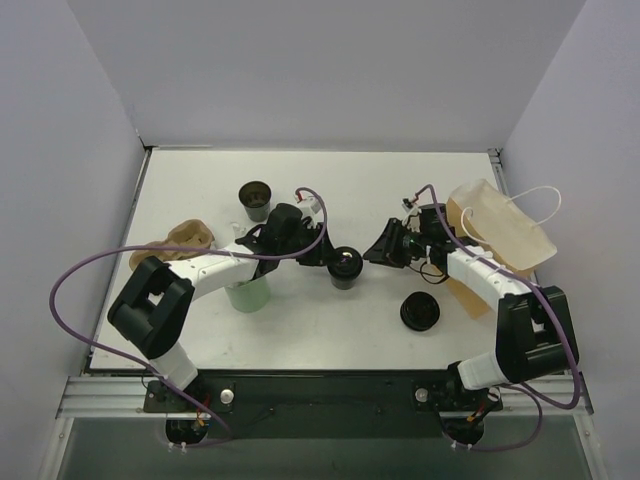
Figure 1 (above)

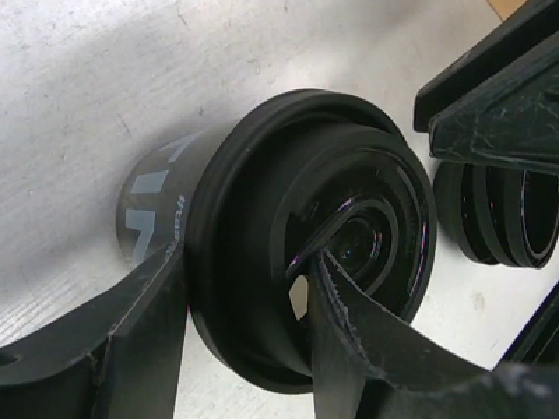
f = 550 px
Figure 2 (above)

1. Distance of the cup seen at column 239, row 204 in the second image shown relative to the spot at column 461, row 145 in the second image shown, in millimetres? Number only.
71
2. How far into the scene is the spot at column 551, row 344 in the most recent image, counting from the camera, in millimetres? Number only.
431
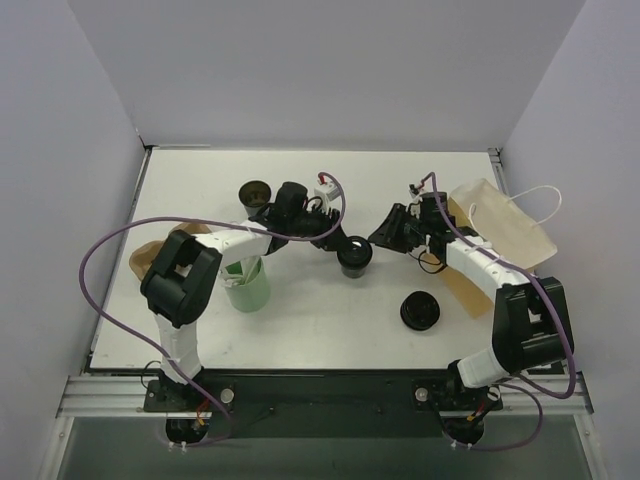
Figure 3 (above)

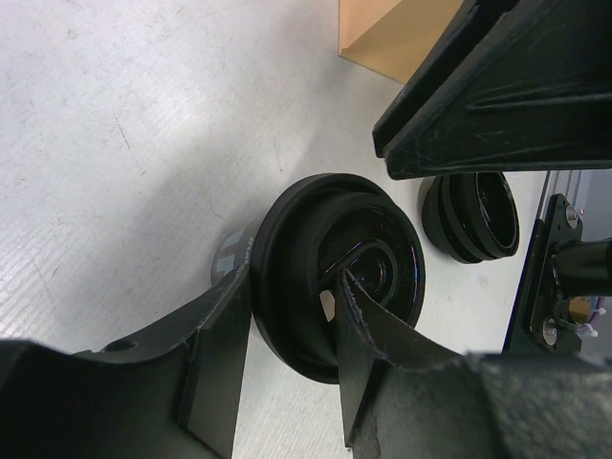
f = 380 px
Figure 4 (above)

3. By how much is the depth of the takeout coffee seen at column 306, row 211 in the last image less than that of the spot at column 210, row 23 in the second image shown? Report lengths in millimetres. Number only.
92
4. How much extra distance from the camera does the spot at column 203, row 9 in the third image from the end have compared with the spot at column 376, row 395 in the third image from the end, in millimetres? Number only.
184
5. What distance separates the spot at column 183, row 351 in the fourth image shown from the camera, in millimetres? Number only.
70
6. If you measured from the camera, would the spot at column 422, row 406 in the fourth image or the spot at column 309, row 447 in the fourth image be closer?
spot at column 422, row 406 in the fourth image
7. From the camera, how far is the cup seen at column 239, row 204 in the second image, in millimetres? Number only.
137
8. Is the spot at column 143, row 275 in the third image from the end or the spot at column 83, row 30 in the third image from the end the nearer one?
spot at column 143, row 275 in the third image from the end
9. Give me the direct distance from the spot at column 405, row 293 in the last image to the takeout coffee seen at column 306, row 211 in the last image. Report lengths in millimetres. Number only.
63
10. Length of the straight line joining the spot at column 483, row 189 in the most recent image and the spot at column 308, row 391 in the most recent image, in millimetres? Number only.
230
